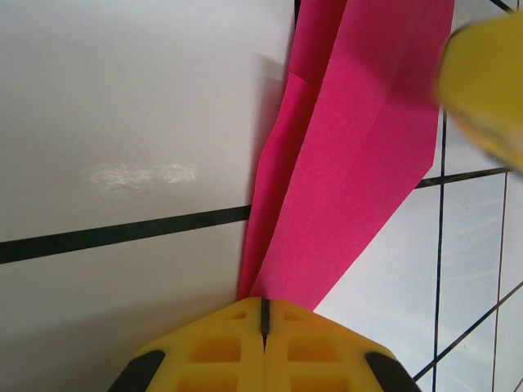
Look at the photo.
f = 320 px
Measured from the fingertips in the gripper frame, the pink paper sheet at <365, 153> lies 3.8 centimeters to the right, 3.4 centimeters up and 4.7 centimeters forward.
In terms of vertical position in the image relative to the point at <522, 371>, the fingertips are further up.
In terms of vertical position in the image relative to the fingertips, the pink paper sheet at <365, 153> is further up.
